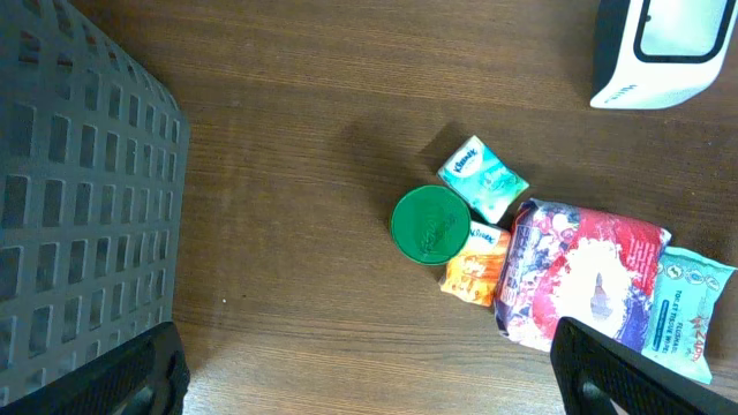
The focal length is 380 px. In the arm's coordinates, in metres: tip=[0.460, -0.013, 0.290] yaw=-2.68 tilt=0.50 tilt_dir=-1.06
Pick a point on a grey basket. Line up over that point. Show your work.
Grey basket: at (96, 127)
Spot straight below the gripper: (378, 254)
Error right in the picture ≈ -0.190 m
Error up in the picture ≈ 0.094 m
Picture right, in the arm's axes = (cos(yaw), sin(yaw)) = (cos(-2.68), sin(-2.68)) = (-0.895, -0.445)
Picture up, in the arm's axes = (-sin(yaw), cos(yaw)) = (0.445, -0.895)
Move = error right · picture right + error up · picture up = -0.190 · (-0.895, -0.445) + 0.094 · (0.445, -0.895) = (0.212, 0.000) m
Goal = tip + move = (0.460, -0.013) + (0.212, 0.000) = (0.672, -0.013) m
Distance to move = √(0.212² + 0.000²) = 0.212 m
Lined up already (within 0.02 m)? 0.212 ≥ 0.02, so no
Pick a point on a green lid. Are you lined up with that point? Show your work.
Green lid: at (431, 219)
Spot straight below the gripper: (378, 254)
Error right in the picture ≈ 0.044 m
Error up in the picture ≈ 0.035 m
Picture right, in the arm's axes = (cos(yaw), sin(yaw)) = (cos(-2.68), sin(-2.68)) = (-0.895, -0.445)
Picture up, in the arm's axes = (-sin(yaw), cos(yaw)) = (0.445, -0.895)
Move = error right · picture right + error up · picture up = 0.044 · (-0.895, -0.445) + 0.035 · (0.445, -0.895) = (-0.024, -0.051) m
Goal = tip + move = (0.460, -0.013) + (-0.024, -0.051) = (0.436, -0.064) m
Distance to move = √((-0.024)² + (-0.051)²) = 0.056 m
Lined up (within 0.02 m)? 0.056 ≥ 0.02, so no
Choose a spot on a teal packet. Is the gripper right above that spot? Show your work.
Teal packet: at (475, 173)
Spot straight below the gripper: (378, 254)
Error right in the picture ≈ 0.093 m
Error up in the picture ≈ 0.081 m
Picture right, in the arm's axes = (cos(yaw), sin(yaw)) = (cos(-2.68), sin(-2.68)) = (-0.895, -0.445)
Picture up, in the arm's axes = (-sin(yaw), cos(yaw)) = (0.445, -0.895)
Move = error right · picture right + error up · picture up = 0.093 · (-0.895, -0.445) + 0.081 · (0.445, -0.895) = (-0.047, -0.114) m
Goal = tip + move = (0.460, -0.013) + (-0.047, -0.114) = (0.413, -0.127) m
Distance to move = √((-0.047)² + (-0.114)²) = 0.123 m
Lined up (within 0.02 m)? 0.123 ≥ 0.02, so no
